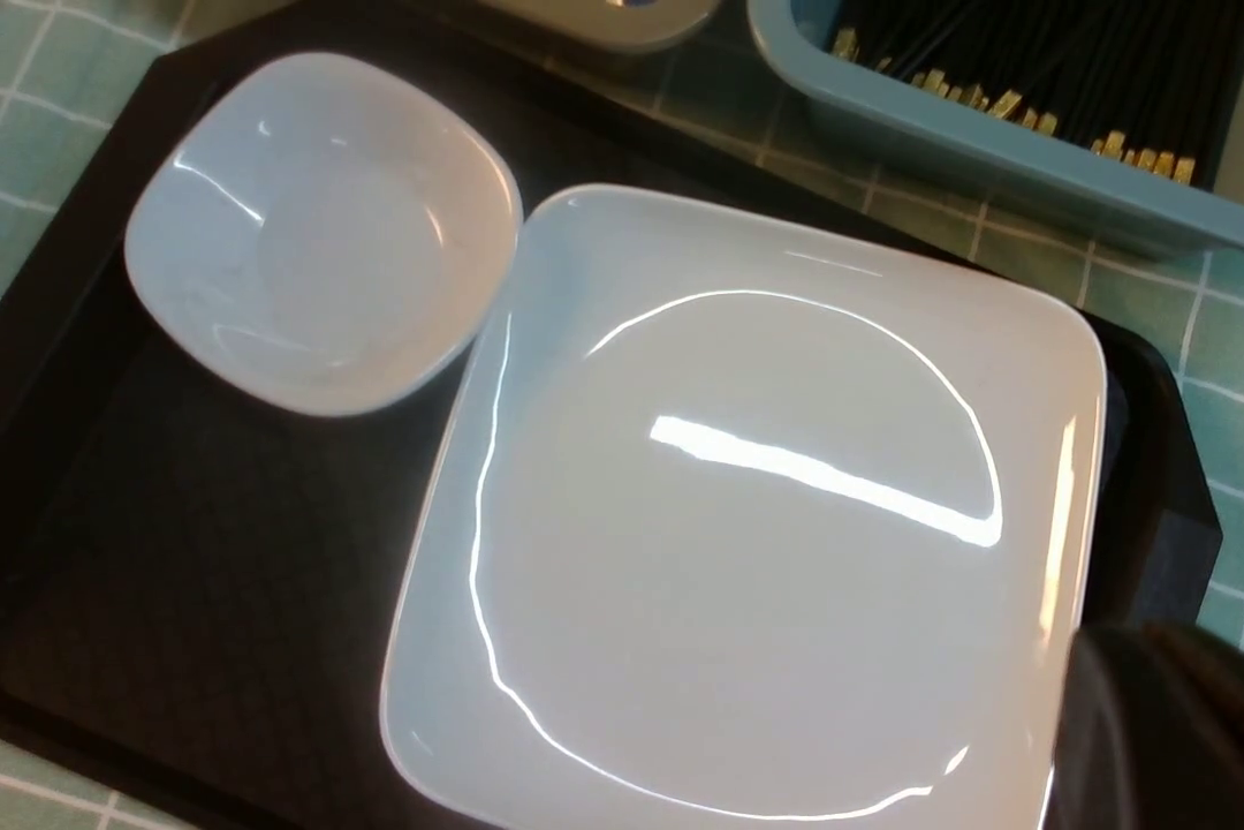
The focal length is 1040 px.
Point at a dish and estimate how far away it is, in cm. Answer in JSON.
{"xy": [323, 232], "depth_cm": 39.8}
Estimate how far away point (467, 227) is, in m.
0.395
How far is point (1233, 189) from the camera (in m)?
0.423
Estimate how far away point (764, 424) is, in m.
0.400
